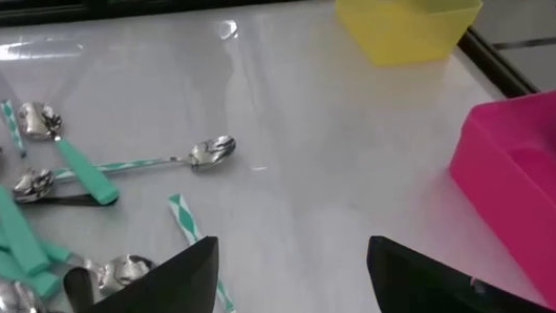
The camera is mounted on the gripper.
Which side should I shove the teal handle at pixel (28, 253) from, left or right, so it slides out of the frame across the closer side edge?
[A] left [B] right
B
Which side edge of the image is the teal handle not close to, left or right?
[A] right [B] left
A
